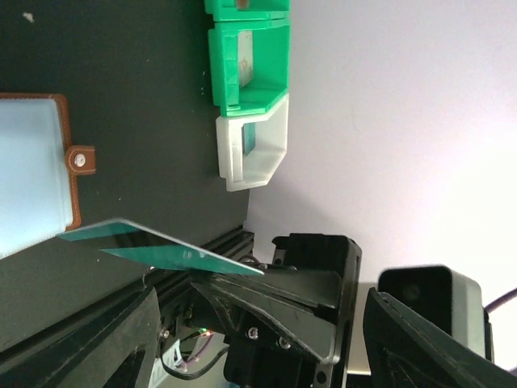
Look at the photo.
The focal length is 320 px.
1. Advance the TCP 30 cm along its approach direction: would it remain short of the leather at pixel <86, 153>? Reply YES or NO.
NO.
2. The leather at pixel <86, 153>, left or right of the fingertips, and how much, in centimetres? Digits only. Positive means right.
-13.5
